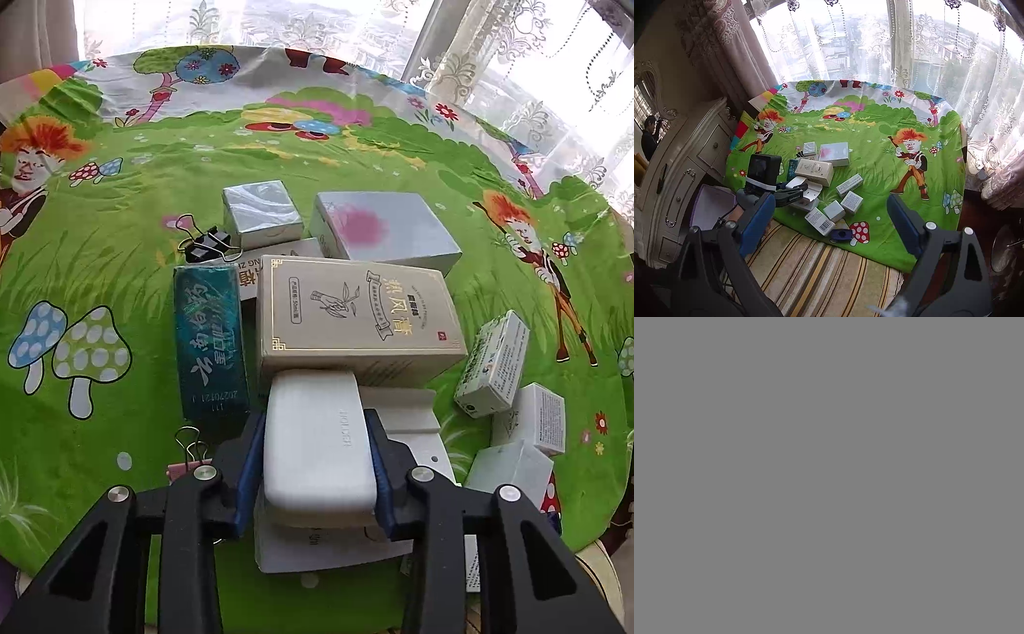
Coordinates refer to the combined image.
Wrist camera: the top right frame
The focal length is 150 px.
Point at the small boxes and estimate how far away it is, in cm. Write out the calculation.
Position in the image: (851, 202)
Endpoints: (846, 211), (857, 194)
Apparent size = √((857 - 846)² + (211 - 194)²) = 20 px
True size ≈ 4.9 cm
Distance from the camera = focal length · true size / apparent size = 150 · 4.9 / 20 = 36.8 cm
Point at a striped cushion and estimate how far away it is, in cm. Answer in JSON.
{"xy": [817, 268], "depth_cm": 24.3}
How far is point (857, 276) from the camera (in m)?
0.224
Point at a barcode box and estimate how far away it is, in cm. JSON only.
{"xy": [819, 220], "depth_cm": 32.9}
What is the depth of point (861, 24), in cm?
43.6
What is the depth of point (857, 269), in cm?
24.0
